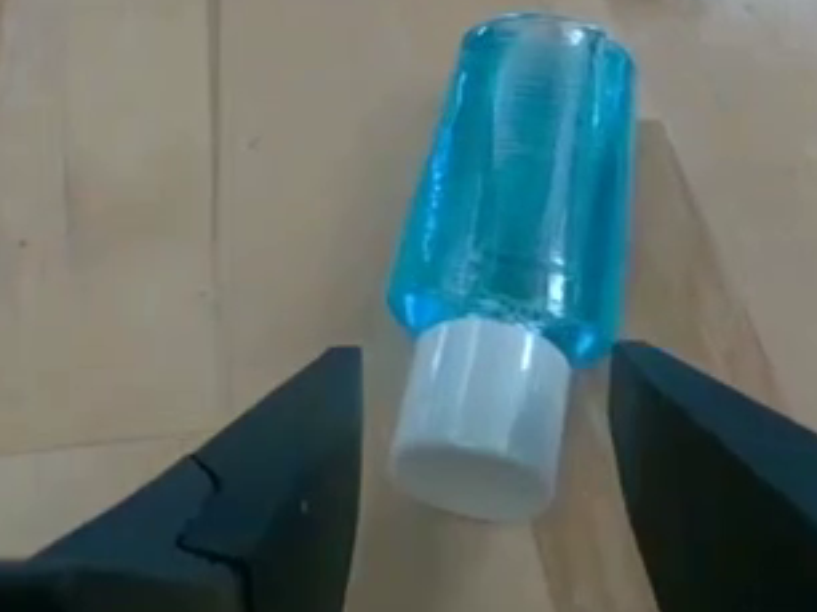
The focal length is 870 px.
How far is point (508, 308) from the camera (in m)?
0.122
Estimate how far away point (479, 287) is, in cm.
12.4
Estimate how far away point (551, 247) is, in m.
0.129
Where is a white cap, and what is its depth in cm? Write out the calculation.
Position in the image: (476, 428)
Opposite edges: (466, 514), (500, 322)
Size in the image = sqrt((500 - 466)^2 + (514 - 322)^2) = 195 px
True size: about 2.7 cm
Depth = focal length * true size / size in the image = 870 * 2.7 / 195 = 12.0 cm
